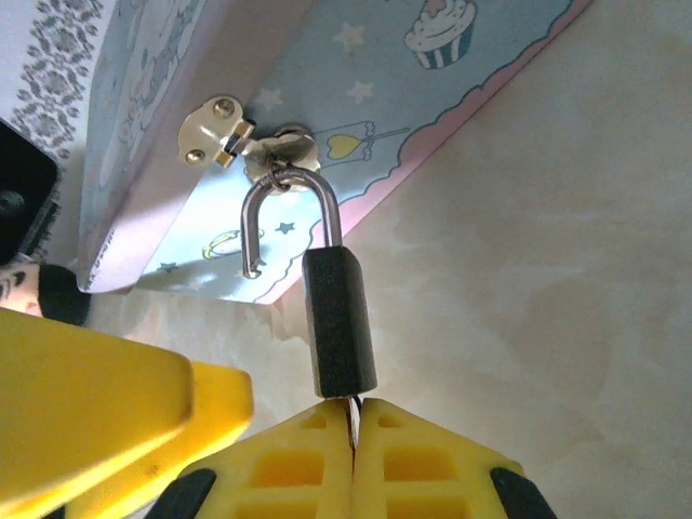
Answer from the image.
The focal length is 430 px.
depth from camera for the spot at (146, 119)
Answer:
11.0 centimetres
How much farther from the camera is the spot at (293, 228) than the spot at (443, 267)?
Answer:
2.2 centimetres
Tell me by how much the spot at (44, 116) is farther from the camera than the spot at (248, 197).
Answer:
46.5 centimetres
From the camera, how far is the spot at (56, 411)?
Answer:
7.1 centimetres
Based on this photo, what's the distance between the spot at (248, 197) and the spot at (443, 267)?
Answer:
5.8 centimetres
What's the z-distance of the spot at (514, 190) from the camera?
Answer:
10.9 centimetres
